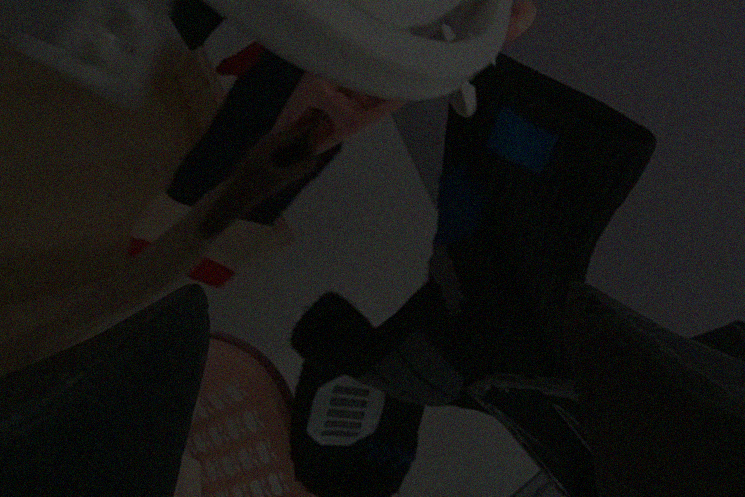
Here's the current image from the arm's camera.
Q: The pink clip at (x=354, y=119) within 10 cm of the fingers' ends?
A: yes
